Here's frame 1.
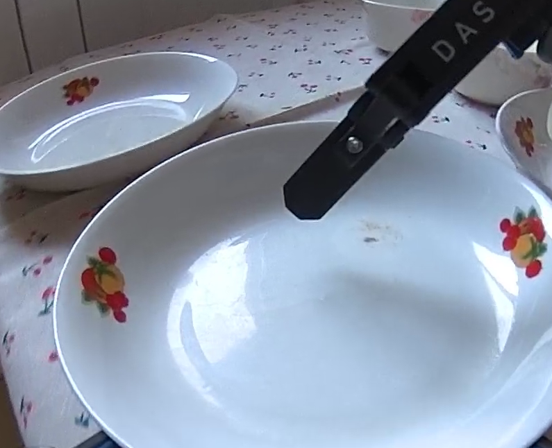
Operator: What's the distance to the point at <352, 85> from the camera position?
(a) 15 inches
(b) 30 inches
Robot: a
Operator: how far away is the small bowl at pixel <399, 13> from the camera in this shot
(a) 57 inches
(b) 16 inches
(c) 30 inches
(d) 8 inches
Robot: b
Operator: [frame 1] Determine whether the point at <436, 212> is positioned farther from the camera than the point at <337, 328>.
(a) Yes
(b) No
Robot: a
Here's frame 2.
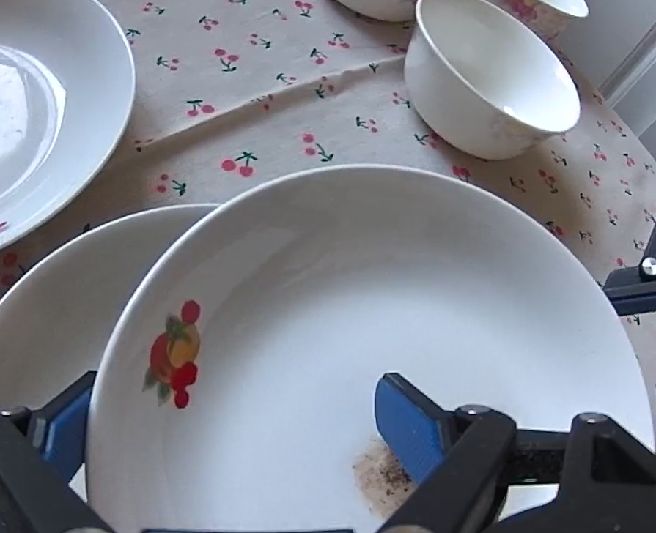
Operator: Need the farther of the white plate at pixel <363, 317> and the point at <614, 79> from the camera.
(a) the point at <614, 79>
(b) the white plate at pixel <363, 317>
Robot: a
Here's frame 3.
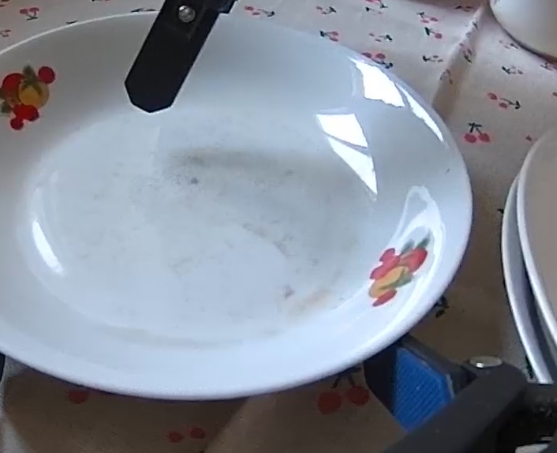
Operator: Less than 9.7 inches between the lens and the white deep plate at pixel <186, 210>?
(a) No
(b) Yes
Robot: b
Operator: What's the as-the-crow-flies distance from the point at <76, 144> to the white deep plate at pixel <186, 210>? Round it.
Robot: 2 inches.
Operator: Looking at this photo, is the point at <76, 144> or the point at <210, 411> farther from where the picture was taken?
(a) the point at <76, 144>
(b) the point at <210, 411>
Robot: a
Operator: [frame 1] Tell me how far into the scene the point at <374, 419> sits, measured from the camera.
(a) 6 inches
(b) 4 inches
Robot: a
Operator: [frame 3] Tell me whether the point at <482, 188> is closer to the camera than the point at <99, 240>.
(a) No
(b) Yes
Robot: a
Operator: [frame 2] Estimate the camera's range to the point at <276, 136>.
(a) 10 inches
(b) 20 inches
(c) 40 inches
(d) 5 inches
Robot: a
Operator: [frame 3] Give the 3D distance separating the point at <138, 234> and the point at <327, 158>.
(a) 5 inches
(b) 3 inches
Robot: b
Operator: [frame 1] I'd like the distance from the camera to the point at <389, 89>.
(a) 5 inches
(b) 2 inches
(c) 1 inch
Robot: a
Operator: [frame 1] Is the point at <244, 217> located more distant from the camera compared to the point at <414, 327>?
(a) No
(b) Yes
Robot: b
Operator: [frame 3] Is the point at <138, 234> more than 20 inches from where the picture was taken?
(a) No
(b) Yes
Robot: a
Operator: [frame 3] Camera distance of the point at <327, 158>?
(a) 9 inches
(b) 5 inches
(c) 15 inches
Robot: a
